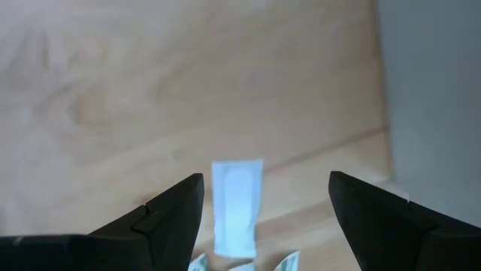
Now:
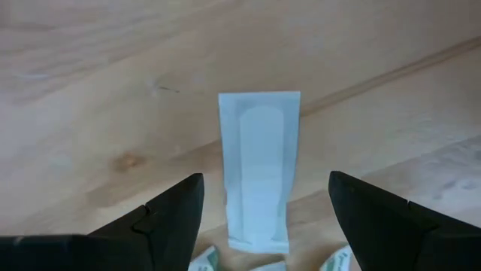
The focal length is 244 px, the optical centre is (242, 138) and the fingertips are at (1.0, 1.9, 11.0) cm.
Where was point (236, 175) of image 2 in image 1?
[221, 209]
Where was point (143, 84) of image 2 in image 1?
[163, 155]
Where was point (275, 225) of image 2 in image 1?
[246, 239]
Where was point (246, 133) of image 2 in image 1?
[228, 184]
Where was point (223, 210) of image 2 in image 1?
[212, 230]
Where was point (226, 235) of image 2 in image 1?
[213, 246]
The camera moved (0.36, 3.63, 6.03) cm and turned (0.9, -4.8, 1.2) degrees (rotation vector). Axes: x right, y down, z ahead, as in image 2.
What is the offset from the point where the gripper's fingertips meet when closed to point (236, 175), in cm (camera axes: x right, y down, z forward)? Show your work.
In image 1: (221, 209)
Lens distortion: small
Corrected for the turn = (221, 209) rotated by (-0.9, 4.8, -1.2) degrees = (243, 213)
Parallax in y = 213 - 175 = 38 px
Pixels from centre = 213 - 138 = 75 px
Depth = (focal length * move down - pixels from centre * move ahead) / parallax = (244 * 3.63 - 75 * 6.03) / 38 = (885.72 - 452.25) / 38 = 433.47 / 38 = 11.4 cm
Right of the camera = (x - centre x) * depth / focal length = (236 - 242) * 11.4 / 244 = -0.3 cm
Down from the camera = (y - centre y) * depth / focal length = (175 - 138) * 11.4 / 244 = 1.7 cm
From the fingertips = (right, down, depth) - fingertips = (-0.3, 1.7, 11.4) - (1.0, 1.9, 11.0) = (-1.3, -0.2, 0.4) cm
Between the fingers? yes
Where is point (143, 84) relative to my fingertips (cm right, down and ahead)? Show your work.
In image 1: (163, 155)
Lens distortion: small
Corrected for the turn = (163, 155) rotated by (-0.9, 4.8, -1.2) degrees = (185, 160)
Parallax in y = 160 - 84 = 76 px
Pixels from centre = 160 - 138 = 22 px
Depth = (focal length * move down - pixels from centre * move ahead) / parallax = (244 * 3.63 - 22 * 6.03) / 76 = (885.72 - 132.66) / 76 = 753.06 / 76 = 9.9 cm
Right of the camera = (x - centre x) * depth / focal length = (143 - 242) * 9.9 / 244 = -4.0 cm
Down from the camera = (y - centre y) * depth / focal length = (84 - 138) * 9.9 / 244 = -2.2 cm
From the fingertips = (right, down, depth) - fingertips = (-4.0, -2.2, 9.9) - (1.0, 1.9, 11.0) = (-5.0, -4.1, -1.1) cm
Between the fingers? no
